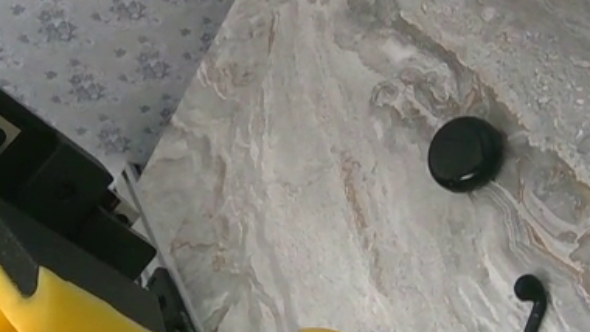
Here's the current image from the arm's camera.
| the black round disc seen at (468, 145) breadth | 1.8 in. |
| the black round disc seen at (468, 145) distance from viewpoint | 14.7 in. |
